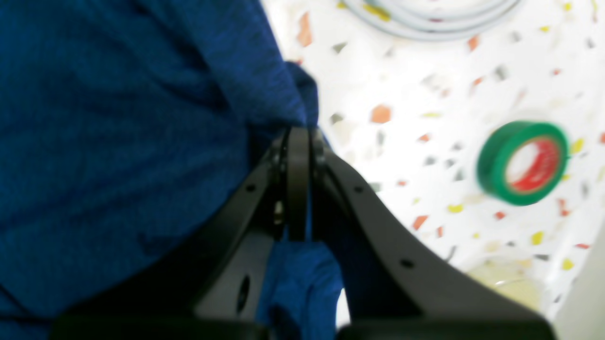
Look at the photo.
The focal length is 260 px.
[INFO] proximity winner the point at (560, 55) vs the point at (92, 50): The point at (92, 50).
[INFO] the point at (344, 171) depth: 9.3 cm.
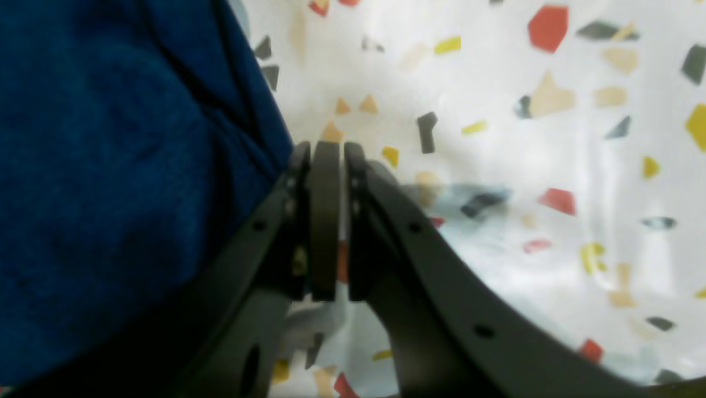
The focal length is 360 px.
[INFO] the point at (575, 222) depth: 13.7 cm.
